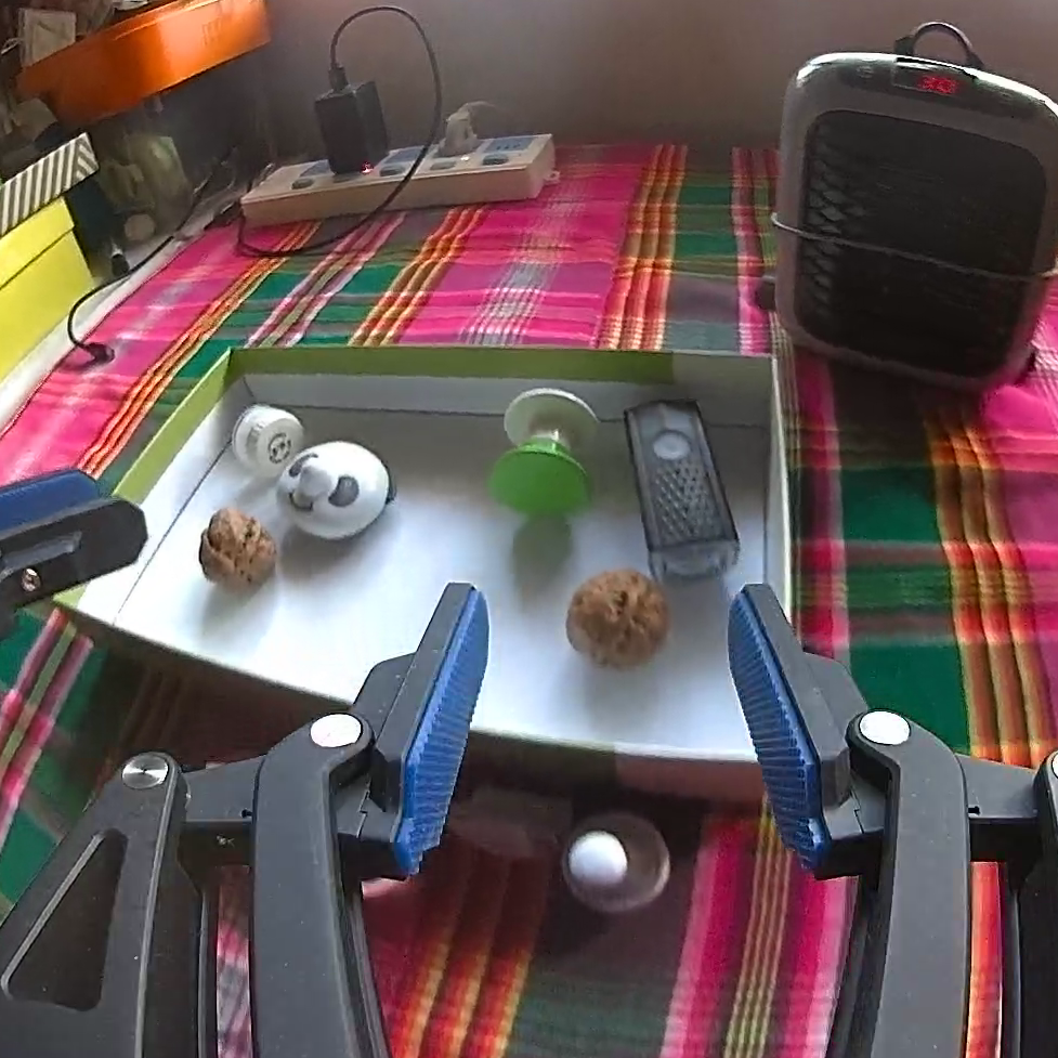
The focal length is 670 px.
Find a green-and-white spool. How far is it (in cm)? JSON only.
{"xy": [541, 456], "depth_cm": 20.8}
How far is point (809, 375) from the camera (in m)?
0.275
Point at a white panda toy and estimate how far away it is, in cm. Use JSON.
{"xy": [334, 488], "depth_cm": 22.0}
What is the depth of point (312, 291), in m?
0.372
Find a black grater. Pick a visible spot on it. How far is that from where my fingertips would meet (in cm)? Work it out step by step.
Where the fingertips would meet: pixel (606, 617), depth ≈ 12.9 cm
Black grater: pixel (679, 488), depth ≈ 20.3 cm
Ahead = object depth - fingertip depth = 20.3 - 12.9 = 7.4 cm
Right of the fingertips ≈ 2.3 cm
Down from the fingertips ≈ -2.0 cm
Distance = √(ahead² + right² + down²) = √(7.4² + 2.3² + (-2.0)²) = 8.0 cm
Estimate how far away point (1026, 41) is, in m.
0.383
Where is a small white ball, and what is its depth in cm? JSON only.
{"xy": [595, 861], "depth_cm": 12.0}
